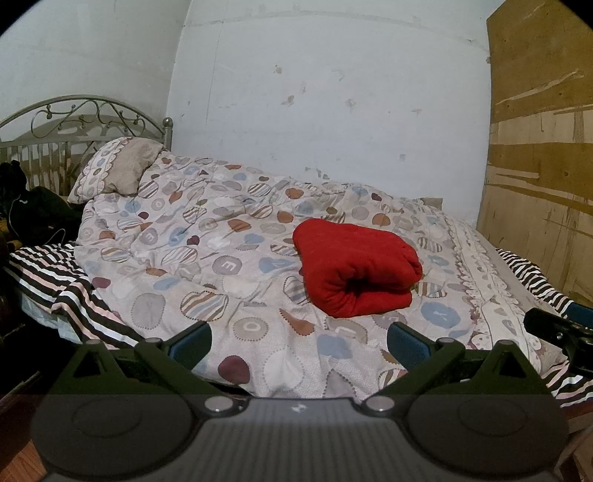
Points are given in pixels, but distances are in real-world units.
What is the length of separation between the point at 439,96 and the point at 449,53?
0.372m

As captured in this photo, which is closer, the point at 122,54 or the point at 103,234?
the point at 103,234

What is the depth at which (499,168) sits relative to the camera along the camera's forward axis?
1.300 metres

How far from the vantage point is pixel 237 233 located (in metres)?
0.673

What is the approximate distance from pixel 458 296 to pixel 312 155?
4.812ft

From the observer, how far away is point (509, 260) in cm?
81.0

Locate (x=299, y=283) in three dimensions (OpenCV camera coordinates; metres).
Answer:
(0.000, 0.045, 0.460)

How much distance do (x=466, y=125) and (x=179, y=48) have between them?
88.11 inches

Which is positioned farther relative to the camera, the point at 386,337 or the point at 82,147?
the point at 82,147

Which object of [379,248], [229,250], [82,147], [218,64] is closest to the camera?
[379,248]

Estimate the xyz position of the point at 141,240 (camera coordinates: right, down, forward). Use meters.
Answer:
(-0.427, -0.044, 0.656)

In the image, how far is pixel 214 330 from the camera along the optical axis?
356 mm

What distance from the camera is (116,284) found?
1.442 feet

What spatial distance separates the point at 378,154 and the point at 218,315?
1.587 m

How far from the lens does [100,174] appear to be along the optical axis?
30.64 inches

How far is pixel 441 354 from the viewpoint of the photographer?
0.084 m

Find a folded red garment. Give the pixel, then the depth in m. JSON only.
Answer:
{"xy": [356, 267], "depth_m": 0.385}

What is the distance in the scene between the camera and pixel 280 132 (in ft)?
5.580

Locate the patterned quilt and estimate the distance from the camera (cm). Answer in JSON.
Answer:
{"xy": [208, 260], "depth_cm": 53.1}
